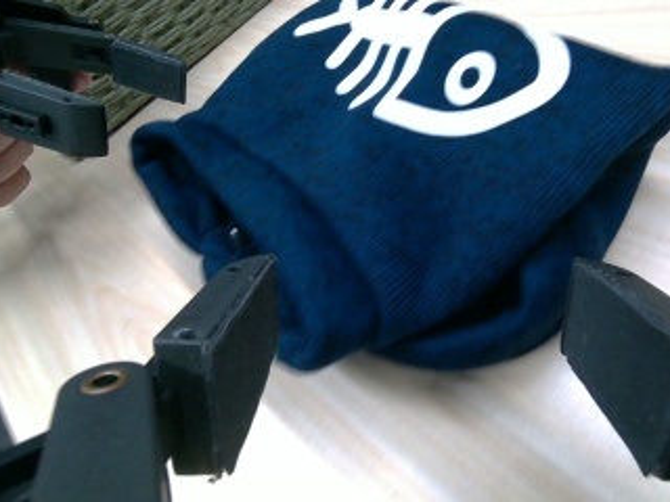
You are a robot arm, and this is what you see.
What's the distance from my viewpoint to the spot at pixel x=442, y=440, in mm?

Around 151 millimeters

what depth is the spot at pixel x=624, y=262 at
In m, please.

Around 0.158 meters

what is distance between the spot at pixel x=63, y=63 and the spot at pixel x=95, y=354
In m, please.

Around 0.153 meters

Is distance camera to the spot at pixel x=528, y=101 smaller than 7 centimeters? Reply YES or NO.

NO

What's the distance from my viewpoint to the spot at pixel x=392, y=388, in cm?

Around 16.8 centimeters

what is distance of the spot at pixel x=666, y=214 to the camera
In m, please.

Around 0.161 meters

